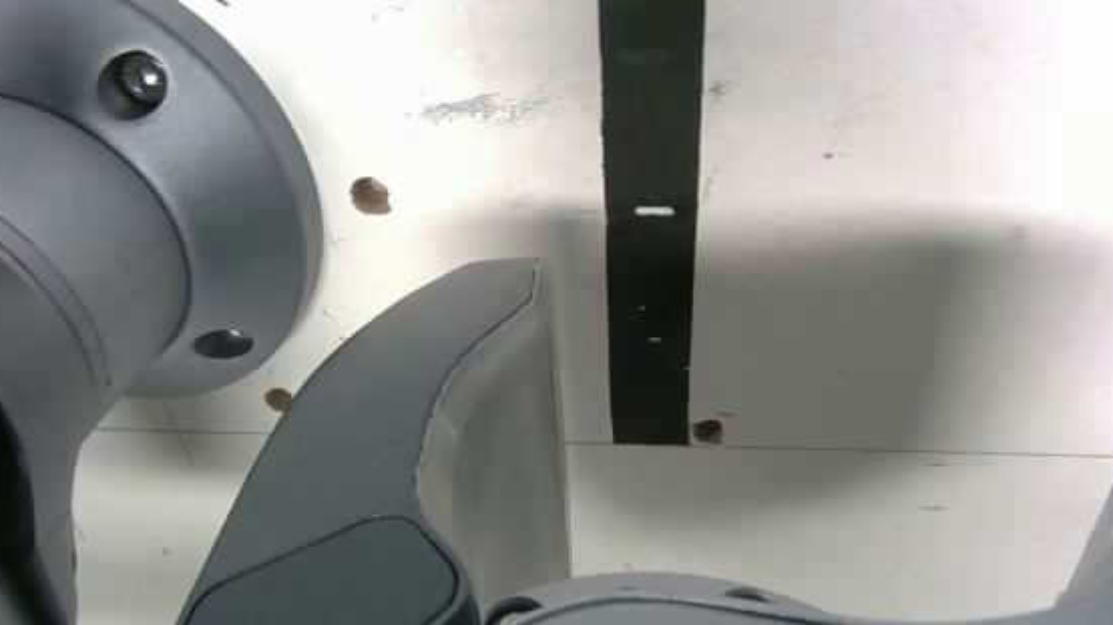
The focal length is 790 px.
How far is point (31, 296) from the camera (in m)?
0.129
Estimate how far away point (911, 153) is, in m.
0.157
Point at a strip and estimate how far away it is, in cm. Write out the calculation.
Location: (651, 157)
Opposite edges: (603, 150), (700, 150)
Size in pixels = 700 − 603 = 97 px
Physical size ≈ 2.0 cm
Distance = focal length × physical size / size in pixels = 790 × 2.0 / 97 = 16.3 cm
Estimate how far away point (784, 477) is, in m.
0.211
